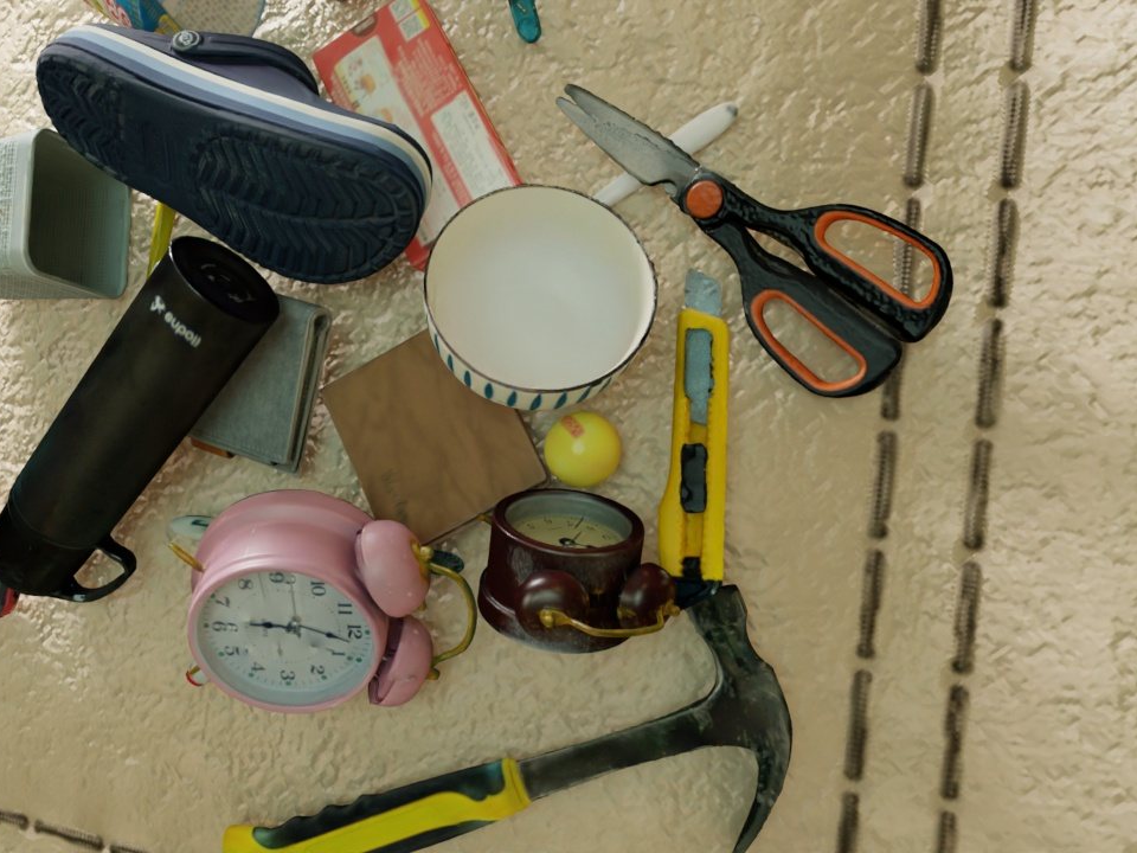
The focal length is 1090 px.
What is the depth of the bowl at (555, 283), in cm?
56.4
